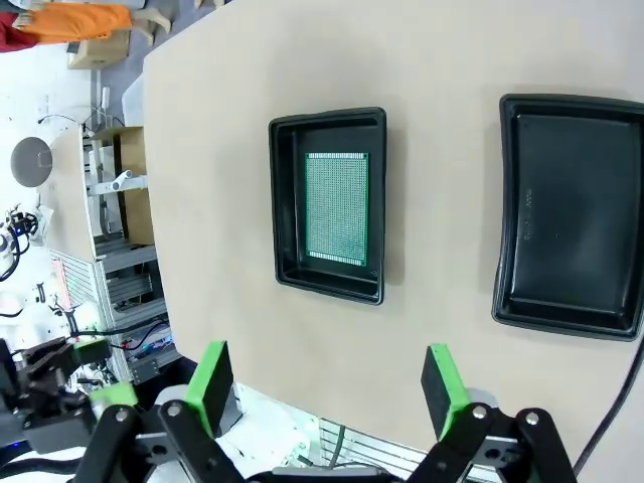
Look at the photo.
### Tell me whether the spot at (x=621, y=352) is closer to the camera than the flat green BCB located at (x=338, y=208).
yes

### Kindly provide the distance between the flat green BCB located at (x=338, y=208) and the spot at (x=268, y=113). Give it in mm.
152 millimetres

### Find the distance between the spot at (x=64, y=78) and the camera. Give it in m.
2.296 metres

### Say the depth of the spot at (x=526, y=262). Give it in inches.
11.2 inches

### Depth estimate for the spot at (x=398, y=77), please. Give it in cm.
31.5 centimetres

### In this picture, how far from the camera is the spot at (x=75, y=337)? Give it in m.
1.327 metres

